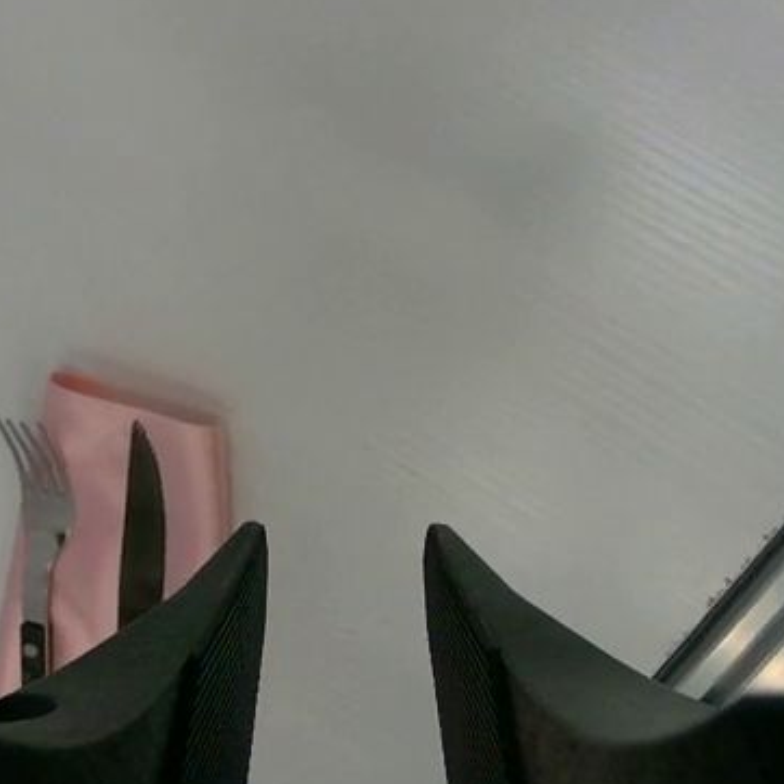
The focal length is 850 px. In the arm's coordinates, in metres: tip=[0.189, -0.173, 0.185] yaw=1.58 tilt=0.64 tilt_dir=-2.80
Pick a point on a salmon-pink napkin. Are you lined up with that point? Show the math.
Salmon-pink napkin: pixel (87, 416)
Where the gripper would land, going straight down: (458, 362)
Offset right in the picture ≈ -0.142 m
Offset up in the picture ≈ -0.025 m
Picture right, in the arm's axes = (cos(yaw), sin(yaw)) = (cos(1.58), sin(1.58)) = (-0.009, 1.000)
Picture up, in the arm's axes = (-sin(yaw), cos(yaw)) = (-1.000, -0.009)
Move = offset right × picture right + offset up × picture up = -0.142 × (-0.009, 1.000) + (-0.025) × (-1.000, -0.009) = (0.026, -0.142) m
New position = tip + move = (0.189, -0.173) + (0.026, -0.142) = (0.215, -0.315) m
Length of the move = √(0.026² + (-0.142)²) = 0.144 m
Lined up (within 0.02 m)? 0.144 ≥ 0.02, so no
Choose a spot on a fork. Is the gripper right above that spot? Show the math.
Fork: pixel (48, 507)
Where the gripper would land, going straight down: (458, 362)
Offset right in the picture ≈ -0.172 m
Offset up in the picture ≈ -0.069 m
Picture right, in the arm's axes = (cos(yaw), sin(yaw)) = (cos(1.58), sin(1.58)) = (-0.009, 1.000)
Picture up, in the arm's axes = (-sin(yaw), cos(yaw)) = (-1.000, -0.009)
Move = offset right × picture right + offset up × picture up = -0.172 × (-0.009, 1.000) + (-0.069) × (-1.000, -0.009) = (0.071, -0.171) m
New position = tip + move = (0.189, -0.173) + (0.071, -0.171) = (0.260, -0.344) m
Length of the move = √(0.071² + (-0.171)²) = 0.185 m
Lined up (within 0.02 m)? 0.185 ≥ 0.02, so no
